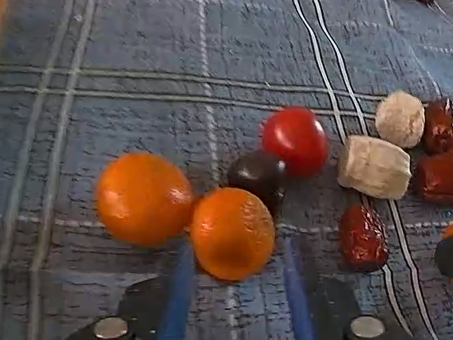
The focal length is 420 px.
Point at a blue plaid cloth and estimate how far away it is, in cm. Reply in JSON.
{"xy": [159, 27], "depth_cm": 23.8}
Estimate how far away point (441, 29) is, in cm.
31.3
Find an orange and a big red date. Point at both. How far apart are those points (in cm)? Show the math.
Orange: pixel (144, 196), depth ≈ 13.3 cm
Big red date: pixel (363, 246), depth ≈ 15.5 cm
Offset in the image plane ≈ 8.3 cm
Depth offset = 15.5 − 13.3 = 2.2 cm
Total distance = √(offset in the image plane² + depth offset²) = √(8.3² + 2.2²) = 8.6 cm
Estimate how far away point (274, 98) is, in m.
0.221
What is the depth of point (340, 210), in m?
0.182
